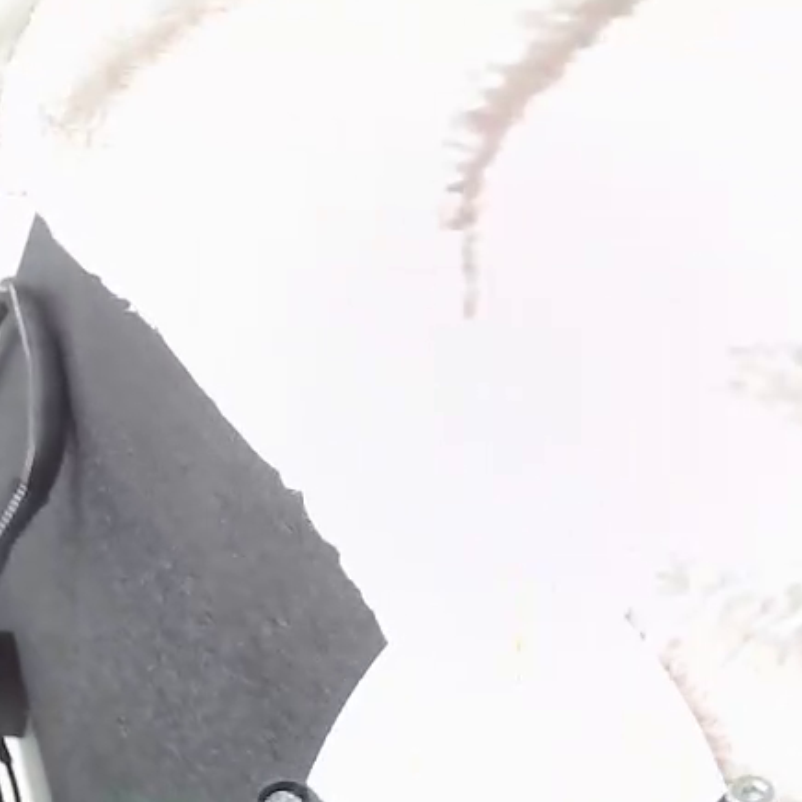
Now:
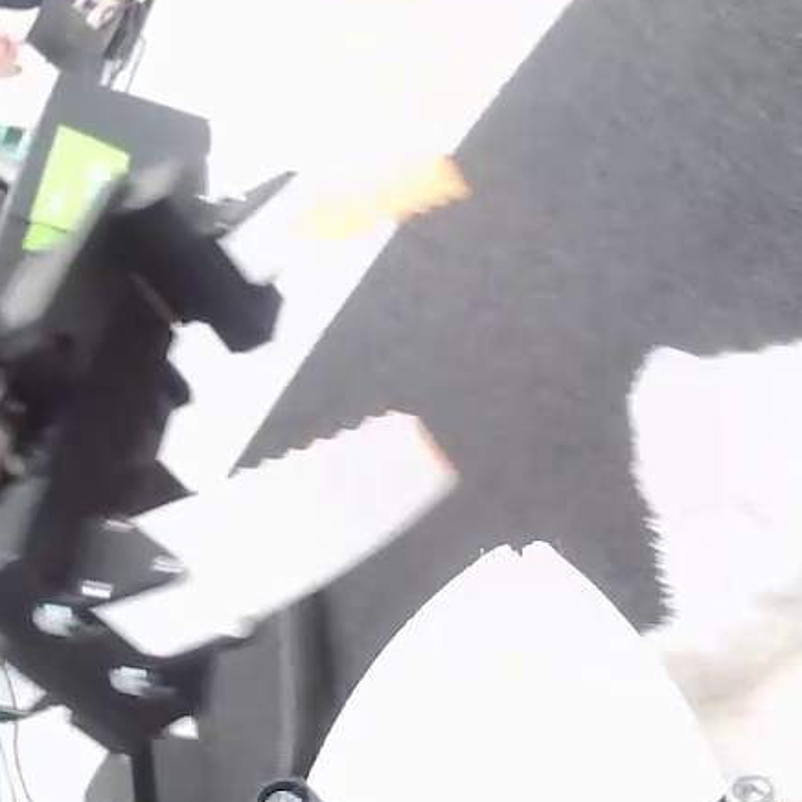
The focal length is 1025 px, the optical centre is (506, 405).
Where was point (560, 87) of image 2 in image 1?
out of view
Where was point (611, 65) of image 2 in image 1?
out of view
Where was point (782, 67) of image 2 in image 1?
out of view
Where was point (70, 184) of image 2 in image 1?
out of view
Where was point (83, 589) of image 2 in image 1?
out of view
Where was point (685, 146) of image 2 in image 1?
out of view
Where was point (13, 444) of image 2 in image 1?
out of view
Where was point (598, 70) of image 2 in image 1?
out of view
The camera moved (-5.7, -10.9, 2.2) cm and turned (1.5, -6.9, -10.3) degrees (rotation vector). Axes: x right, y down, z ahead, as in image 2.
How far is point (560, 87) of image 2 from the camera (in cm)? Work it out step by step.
Match in image 1: out of view, so can't triangulate
Depth: about 31.5 cm
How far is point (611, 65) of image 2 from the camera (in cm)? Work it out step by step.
Match in image 1: out of view, so can't triangulate
Depth: about 29.4 cm
